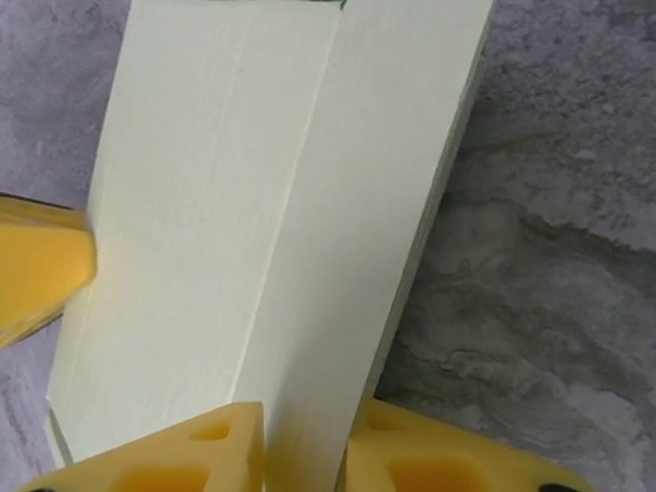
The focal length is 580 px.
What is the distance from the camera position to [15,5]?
41.6cm

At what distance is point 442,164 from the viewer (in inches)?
2.83

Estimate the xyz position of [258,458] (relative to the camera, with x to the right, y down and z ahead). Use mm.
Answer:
(-10, 31, 88)

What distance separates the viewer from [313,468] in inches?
3.30

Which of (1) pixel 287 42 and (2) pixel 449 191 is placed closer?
(1) pixel 287 42

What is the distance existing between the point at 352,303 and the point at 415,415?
0.061ft

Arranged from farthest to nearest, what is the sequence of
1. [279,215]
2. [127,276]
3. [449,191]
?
[127,276]
[449,191]
[279,215]

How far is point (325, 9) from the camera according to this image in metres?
0.10

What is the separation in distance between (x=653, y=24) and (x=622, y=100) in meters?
0.01

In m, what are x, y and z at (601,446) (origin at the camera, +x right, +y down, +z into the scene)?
(0.049, 0.036, 0.109)

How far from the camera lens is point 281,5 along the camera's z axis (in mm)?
108

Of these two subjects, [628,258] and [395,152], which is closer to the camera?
[395,152]

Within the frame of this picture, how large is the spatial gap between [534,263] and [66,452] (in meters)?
0.15

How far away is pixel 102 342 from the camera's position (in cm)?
16.7

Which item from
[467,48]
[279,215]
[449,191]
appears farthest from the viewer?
[449,191]

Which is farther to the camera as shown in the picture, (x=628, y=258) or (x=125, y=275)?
(x=125, y=275)

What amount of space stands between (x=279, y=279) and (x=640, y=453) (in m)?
0.07

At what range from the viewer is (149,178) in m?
0.15

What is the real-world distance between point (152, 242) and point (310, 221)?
65mm

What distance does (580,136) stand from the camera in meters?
0.11

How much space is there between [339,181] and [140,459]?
4.7 cm

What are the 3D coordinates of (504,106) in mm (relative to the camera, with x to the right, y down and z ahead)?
(38, -30, 125)

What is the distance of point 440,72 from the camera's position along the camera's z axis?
7.3 cm
